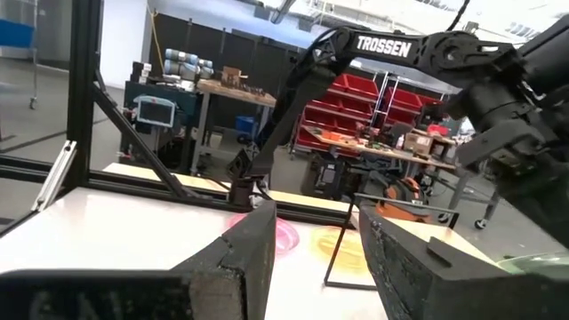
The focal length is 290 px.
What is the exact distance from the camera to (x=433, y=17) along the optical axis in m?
4.391

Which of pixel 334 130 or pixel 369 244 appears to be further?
pixel 334 130

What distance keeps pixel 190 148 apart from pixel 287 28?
2821mm

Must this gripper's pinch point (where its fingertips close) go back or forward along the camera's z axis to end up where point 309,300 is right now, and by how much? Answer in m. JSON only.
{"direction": "forward", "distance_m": 0.348}

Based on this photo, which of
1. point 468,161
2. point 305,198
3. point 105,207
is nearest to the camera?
point 468,161

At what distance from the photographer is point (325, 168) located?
287.9 cm

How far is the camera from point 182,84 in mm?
2492

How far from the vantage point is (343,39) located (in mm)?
451

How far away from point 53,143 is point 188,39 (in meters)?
1.986

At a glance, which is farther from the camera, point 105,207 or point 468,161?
point 105,207

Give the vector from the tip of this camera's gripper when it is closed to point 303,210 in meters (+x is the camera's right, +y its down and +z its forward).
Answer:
(0.036, 0.110, 0.647)

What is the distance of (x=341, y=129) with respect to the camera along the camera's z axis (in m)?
3.802

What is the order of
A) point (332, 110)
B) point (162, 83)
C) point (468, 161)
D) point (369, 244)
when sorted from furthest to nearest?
point (332, 110), point (162, 83), point (468, 161), point (369, 244)

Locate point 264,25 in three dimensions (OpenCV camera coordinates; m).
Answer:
(-0.336, -2.145, 4.517)

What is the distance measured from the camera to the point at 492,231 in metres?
3.391

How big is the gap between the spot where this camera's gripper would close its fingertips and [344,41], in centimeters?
40.7

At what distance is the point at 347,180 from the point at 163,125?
1.846 meters

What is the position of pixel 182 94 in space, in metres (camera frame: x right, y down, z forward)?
(-0.878, -0.567, 2.440)

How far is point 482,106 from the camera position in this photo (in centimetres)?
31.3

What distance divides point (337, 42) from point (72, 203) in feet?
1.880

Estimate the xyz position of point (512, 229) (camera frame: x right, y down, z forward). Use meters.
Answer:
(2.905, 0.878, 3.644)

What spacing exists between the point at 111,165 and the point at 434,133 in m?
3.741

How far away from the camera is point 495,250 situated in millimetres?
2945

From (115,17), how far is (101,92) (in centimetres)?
478.3

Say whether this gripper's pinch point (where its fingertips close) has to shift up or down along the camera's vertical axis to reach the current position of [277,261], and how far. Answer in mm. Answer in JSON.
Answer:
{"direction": "down", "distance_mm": 169}

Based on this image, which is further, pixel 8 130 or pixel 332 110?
pixel 332 110

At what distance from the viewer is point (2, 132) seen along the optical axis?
2712 mm
